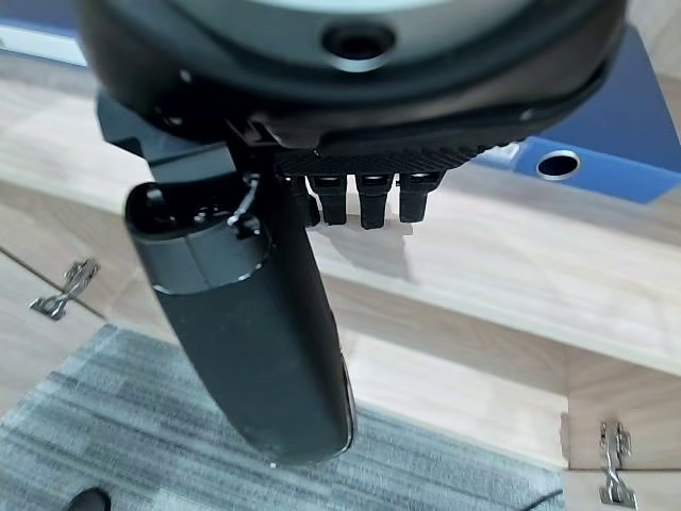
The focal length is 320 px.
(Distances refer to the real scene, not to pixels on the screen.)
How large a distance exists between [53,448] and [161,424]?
0.690ft

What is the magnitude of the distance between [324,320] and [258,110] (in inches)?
1.84

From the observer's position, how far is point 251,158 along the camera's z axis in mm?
59

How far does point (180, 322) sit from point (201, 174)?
1.13 inches

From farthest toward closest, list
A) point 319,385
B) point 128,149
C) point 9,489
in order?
1. point 9,489
2. point 319,385
3. point 128,149

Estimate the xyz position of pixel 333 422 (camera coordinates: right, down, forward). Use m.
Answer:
(-0.001, 0.041, 0.086)

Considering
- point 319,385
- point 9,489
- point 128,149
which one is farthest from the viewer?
point 9,489

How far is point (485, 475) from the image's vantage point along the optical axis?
60.3 cm

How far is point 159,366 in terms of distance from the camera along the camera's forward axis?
0.69 metres

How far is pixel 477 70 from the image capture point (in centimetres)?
4.6

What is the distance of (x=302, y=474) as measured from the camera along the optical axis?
1.999ft

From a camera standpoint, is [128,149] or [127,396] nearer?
[128,149]

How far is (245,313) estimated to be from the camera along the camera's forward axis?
0.06 meters

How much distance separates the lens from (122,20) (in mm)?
42

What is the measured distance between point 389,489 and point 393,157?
67.8cm

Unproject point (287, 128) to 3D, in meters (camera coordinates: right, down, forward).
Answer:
(-0.008, -0.023, 0.053)

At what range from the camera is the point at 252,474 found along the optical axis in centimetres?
61.0

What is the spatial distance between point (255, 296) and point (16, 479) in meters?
0.91

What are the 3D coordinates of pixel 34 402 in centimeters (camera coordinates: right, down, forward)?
(-62.5, 28.0, 66.2)

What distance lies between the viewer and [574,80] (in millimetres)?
50

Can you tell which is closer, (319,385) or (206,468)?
(319,385)

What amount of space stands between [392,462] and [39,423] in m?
0.70
